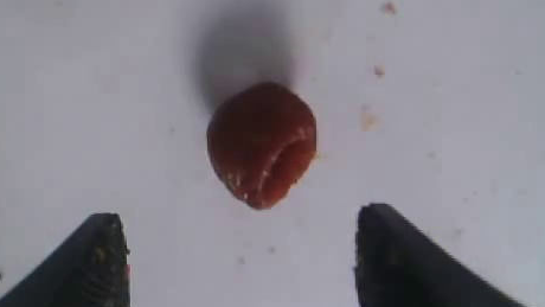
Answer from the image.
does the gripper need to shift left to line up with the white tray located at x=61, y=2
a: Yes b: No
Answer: a
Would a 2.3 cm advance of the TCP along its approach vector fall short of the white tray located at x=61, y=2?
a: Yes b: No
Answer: a
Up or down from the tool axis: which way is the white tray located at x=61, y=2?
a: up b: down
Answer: a
